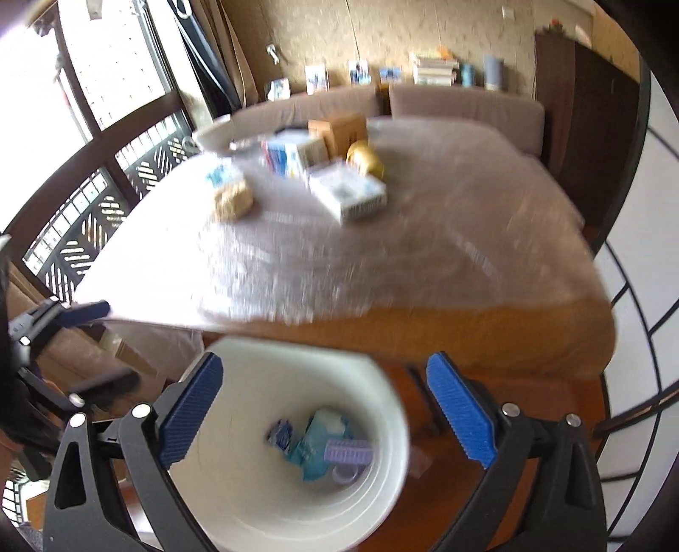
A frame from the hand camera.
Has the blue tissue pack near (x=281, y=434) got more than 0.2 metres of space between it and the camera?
Yes
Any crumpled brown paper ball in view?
Yes
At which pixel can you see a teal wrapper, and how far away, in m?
(x=316, y=444), 0.377 metres
